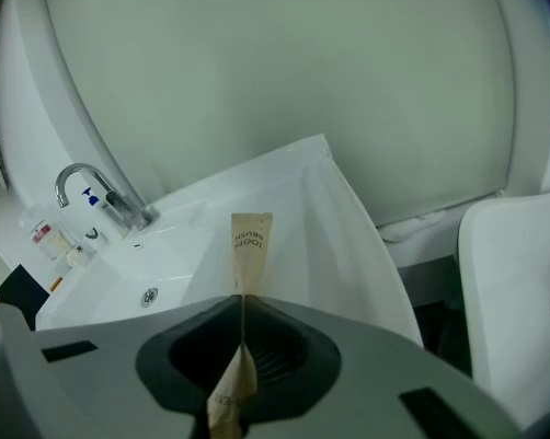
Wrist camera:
Along the camera's viewing axis, the spot at 313,206 is 215 mm out.
Out of the spot at 285,189 and the spot at 331,142, the one further from the camera is the spot at 331,142.
The range from the camera to the spot at 220,145 is 445 mm.
The spot at 173,99 lies at roughly 357 mm from the camera.
